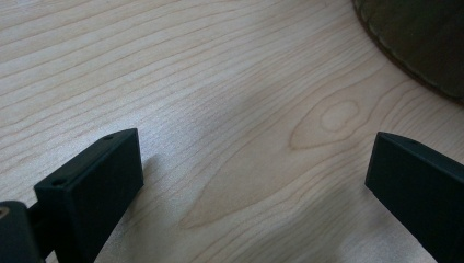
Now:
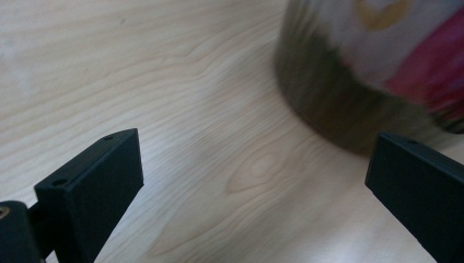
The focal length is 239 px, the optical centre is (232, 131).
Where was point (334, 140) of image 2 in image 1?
[441, 89]
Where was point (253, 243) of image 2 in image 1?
[328, 222]
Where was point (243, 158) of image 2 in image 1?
[311, 104]
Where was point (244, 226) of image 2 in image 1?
[315, 196]
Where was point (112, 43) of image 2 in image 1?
out of view
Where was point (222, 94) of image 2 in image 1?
[280, 19]
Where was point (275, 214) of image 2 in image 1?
[358, 183]
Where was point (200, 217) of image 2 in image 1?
[253, 180]
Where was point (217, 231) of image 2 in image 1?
[276, 201]
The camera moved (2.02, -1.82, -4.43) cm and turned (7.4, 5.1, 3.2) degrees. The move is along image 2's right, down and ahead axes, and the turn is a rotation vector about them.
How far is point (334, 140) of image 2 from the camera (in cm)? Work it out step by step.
In image 1: (441, 89)
Lens distortion: small
Without the rotation = (441, 89) rotated by (-7.4, -5.1, -3.2) degrees = (402, 112)
Shift in x = 402 − 334 = 68 px
Pixels from centre = 402 − 232 = 170 px
Depth = (focal length × move right − pixels from centre × move ahead) / shift = (239 × 2.02 − 170 × (-4.43)) / 68 = (482.78 − (-753.1)) / 68 = 1235.88 / 68 = 18.2 cm
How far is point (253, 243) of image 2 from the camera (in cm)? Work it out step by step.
In image 1: (328, 222)
Lens distortion: small
Without the rotation = (328, 222) rotated by (-7.4, -5.1, -3.2) degrees = (315, 250)
Shift in x = 315 − 253 = 62 px
Pixels from centre = 315 − 232 = 83 px
Depth = (focal length × move right − pixels from centre × move ahead) / shift = (239 × 2.02 − 83 × (-4.43)) / 62 = (482.78 − (-367.69)) / 62 = 850.47 / 62 = 13.7 cm
